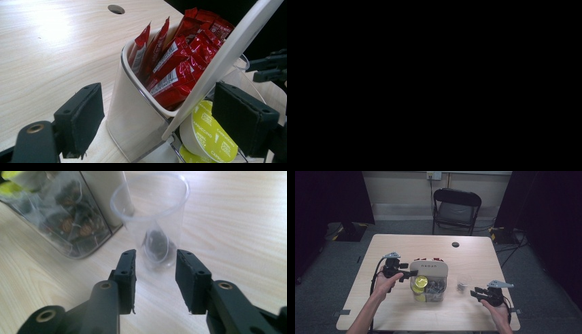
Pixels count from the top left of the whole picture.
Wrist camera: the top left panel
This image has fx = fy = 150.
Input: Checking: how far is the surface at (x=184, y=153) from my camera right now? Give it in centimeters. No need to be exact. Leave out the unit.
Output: 14
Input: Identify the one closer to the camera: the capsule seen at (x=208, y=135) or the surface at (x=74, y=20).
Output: capsule seen at (x=208, y=135)
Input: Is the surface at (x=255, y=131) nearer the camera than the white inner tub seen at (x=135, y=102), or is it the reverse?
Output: surface at (x=255, y=131)
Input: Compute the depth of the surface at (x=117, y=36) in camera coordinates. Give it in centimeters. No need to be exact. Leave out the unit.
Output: 35
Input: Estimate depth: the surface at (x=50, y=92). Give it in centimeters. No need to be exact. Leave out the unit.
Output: 22
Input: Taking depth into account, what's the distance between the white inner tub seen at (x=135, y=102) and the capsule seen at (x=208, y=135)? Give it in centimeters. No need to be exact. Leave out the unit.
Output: 7
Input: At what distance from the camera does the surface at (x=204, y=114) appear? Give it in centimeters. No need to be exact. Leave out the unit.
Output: 13
